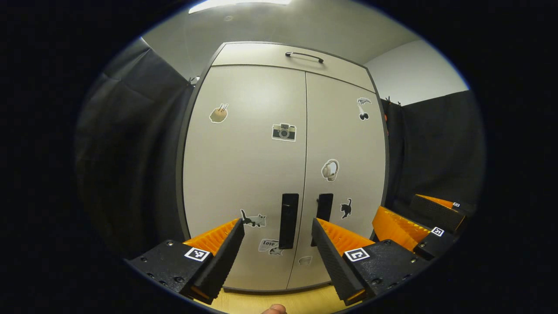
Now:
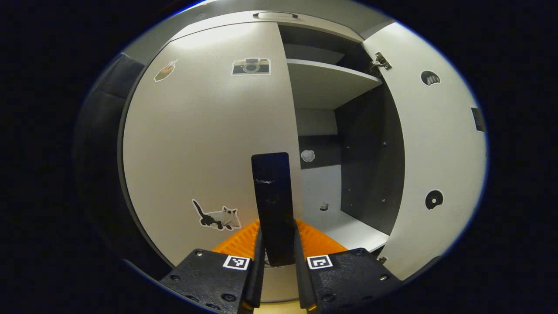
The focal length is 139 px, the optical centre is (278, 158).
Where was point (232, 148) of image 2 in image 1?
[269, 185]
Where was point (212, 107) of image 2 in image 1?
[260, 159]
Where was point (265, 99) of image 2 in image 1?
[290, 159]
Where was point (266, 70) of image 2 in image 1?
[292, 137]
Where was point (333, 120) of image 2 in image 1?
hidden
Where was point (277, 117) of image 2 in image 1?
[295, 170]
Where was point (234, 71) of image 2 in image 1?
[273, 135]
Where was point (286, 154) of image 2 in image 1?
[297, 194]
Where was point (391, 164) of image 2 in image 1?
hidden
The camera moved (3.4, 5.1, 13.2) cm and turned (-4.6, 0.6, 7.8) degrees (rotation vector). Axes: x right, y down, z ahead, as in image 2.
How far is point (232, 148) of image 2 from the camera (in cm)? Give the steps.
Same point in image 1: (269, 185)
Lens distortion: small
Without the rotation = (269, 185) rotated by (4.6, -0.6, -7.8) degrees = (271, 175)
Parallax in x = 271 - 232 = 39 px
Pixels from centre = 271 - 278 = -7 px
Depth = (focal length * move right - pixels from centre * move ahead) / parallax = (139 * 3.4 - (-7) * 13.2) / 39 = (472.6 - (-92.4)) / 39 = 565 / 39 = 14.5 cm
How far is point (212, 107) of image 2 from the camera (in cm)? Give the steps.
Same point in image 1: (260, 159)
Lens distortion: too large to triangulate
Estimated depth: about 13.4 cm
